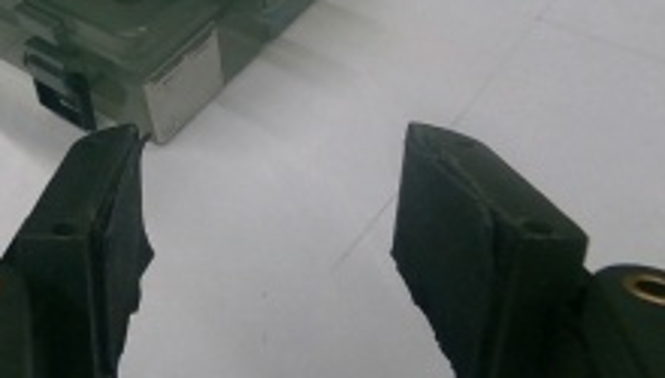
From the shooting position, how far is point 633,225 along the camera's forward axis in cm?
20.7

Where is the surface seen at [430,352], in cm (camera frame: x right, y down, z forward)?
(2.5, 4.3, 18.1)

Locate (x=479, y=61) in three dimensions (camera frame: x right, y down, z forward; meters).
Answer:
(0.052, -0.046, 0.249)

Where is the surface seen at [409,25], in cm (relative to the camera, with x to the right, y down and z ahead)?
(2.9, -6.4, 26.2)

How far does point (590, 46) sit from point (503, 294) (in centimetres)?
19.8

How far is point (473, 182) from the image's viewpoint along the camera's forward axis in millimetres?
88

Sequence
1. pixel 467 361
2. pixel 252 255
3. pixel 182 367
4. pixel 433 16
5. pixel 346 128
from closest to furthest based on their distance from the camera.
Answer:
pixel 467 361, pixel 182 367, pixel 252 255, pixel 346 128, pixel 433 16

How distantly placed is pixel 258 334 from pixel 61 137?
105 mm

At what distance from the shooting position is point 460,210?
0.088m

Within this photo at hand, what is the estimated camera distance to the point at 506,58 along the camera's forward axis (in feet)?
0.821

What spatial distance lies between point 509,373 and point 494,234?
0.017m

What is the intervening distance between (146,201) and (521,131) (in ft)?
0.411

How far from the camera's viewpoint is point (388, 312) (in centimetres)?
18.8

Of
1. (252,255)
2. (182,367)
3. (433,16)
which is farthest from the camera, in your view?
(433,16)

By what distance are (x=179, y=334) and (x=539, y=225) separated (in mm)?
126

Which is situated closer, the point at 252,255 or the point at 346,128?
the point at 252,255

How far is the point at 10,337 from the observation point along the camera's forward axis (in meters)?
0.059

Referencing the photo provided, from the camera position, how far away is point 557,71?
9.69 inches

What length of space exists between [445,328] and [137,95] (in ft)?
0.462

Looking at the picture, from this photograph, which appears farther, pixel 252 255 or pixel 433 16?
pixel 433 16

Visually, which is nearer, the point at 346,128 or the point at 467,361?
the point at 467,361

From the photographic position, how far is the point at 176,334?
181 mm

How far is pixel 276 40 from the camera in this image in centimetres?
25.6
